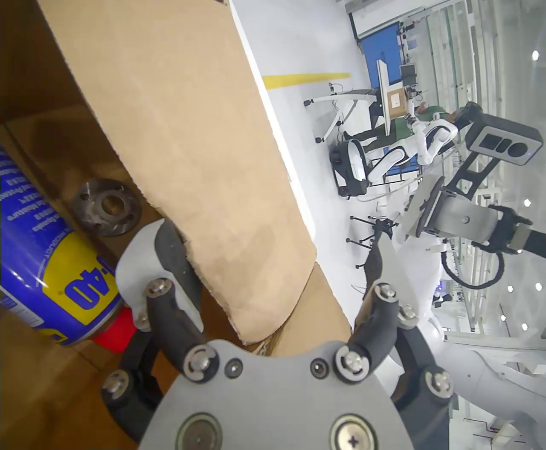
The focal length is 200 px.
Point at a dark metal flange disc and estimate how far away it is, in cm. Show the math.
Position in the image: (107, 208)
Endpoints: (91, 230), (124, 184)
Size in the image = sqrt((124 - 91)**2 + (230 - 184)**2) = 57 px
Physical size ~ 5.3 cm
Depth = focal length * physical size / size in the image = 200 * 5.3 / 57 = 18.6 cm
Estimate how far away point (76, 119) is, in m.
0.18
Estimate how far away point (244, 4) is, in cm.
152.1
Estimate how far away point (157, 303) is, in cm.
7.0
